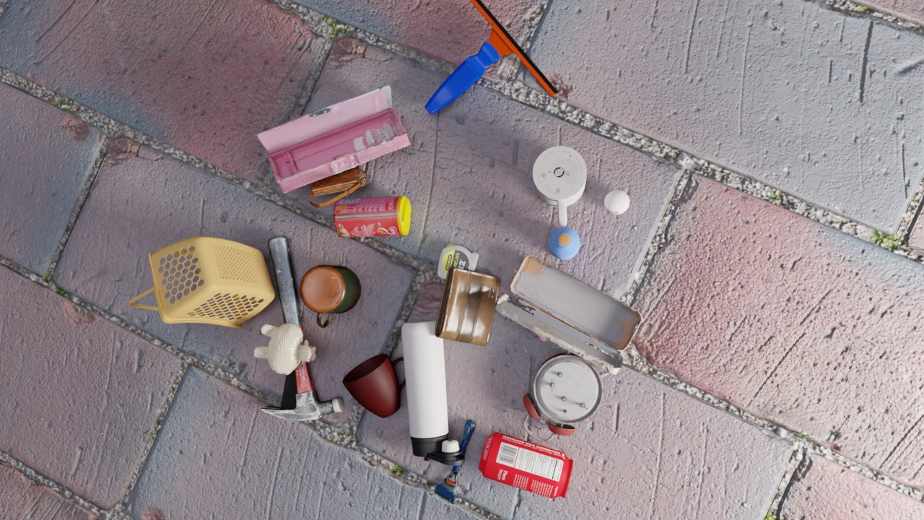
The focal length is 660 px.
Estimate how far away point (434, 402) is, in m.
1.060
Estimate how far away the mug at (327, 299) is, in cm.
113.2
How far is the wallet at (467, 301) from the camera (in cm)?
109.7
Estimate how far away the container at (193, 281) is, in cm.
110.8
